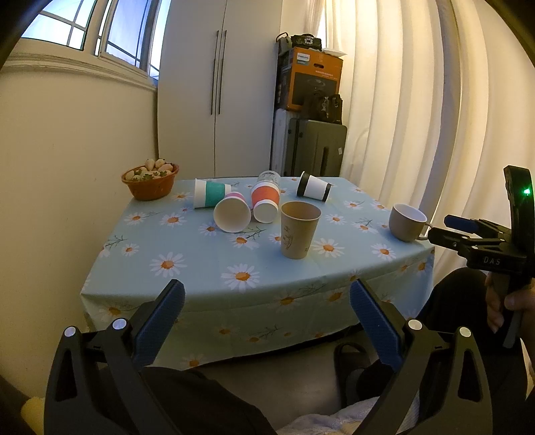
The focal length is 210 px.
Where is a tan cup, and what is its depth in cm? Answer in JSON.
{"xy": [296, 242], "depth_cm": 34.3}
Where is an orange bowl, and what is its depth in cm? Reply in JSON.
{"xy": [149, 189], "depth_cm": 49.0}
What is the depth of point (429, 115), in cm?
68.9
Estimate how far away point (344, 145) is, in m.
1.39
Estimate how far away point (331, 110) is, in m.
1.28
